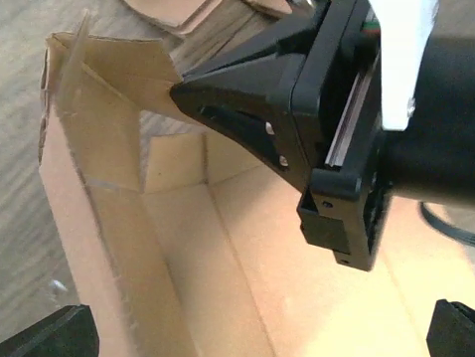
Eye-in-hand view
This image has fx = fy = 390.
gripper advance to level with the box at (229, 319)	12 cm
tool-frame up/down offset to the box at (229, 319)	12 cm down
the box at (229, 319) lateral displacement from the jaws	2 cm to the left
